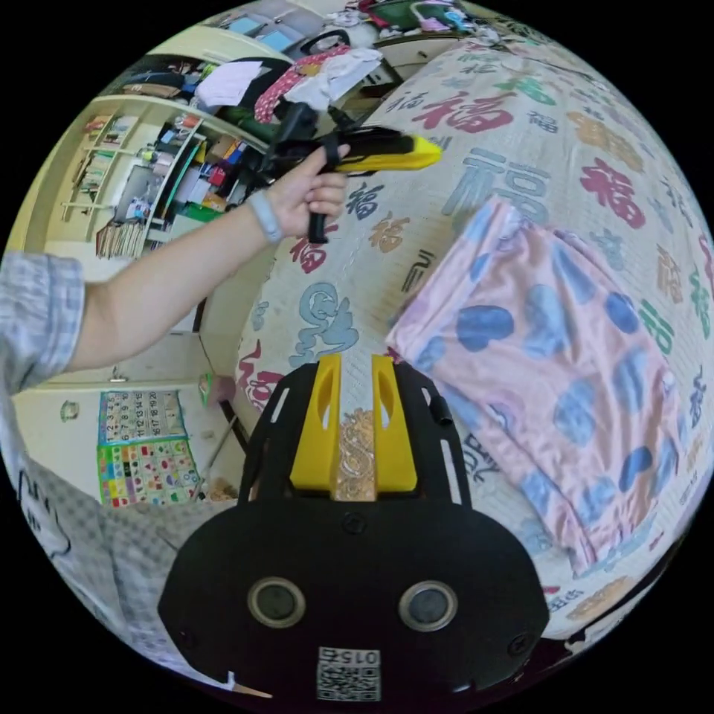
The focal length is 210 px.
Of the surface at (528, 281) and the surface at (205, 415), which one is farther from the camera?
the surface at (205, 415)

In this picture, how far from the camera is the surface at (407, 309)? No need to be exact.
225 millimetres

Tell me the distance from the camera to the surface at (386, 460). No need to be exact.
66 millimetres

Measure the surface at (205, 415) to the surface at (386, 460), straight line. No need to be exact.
1695 millimetres

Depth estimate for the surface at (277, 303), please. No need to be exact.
372 millimetres

